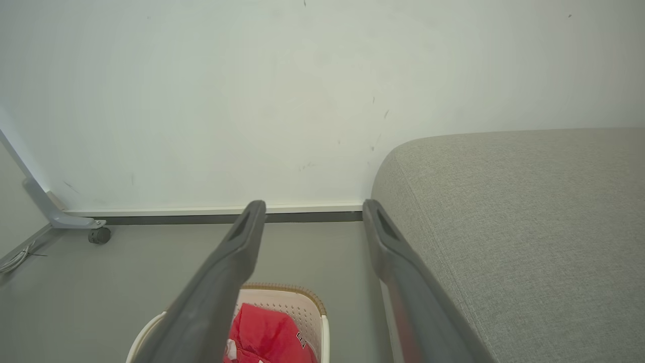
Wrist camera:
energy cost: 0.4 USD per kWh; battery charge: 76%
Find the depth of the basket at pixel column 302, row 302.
46.4 cm

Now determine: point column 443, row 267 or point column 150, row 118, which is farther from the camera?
Point column 150, row 118

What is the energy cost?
0.4 USD per kWh

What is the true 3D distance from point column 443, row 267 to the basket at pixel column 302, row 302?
28.6 cm

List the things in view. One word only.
Basket

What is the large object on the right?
It is a piece of furniture covered in grey fabric, like a sofa.

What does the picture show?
A gripper's two dark fingers reach over a grey floor with a basket holding red fabric, beside a grey upholstered piece of furniture and a white wall.

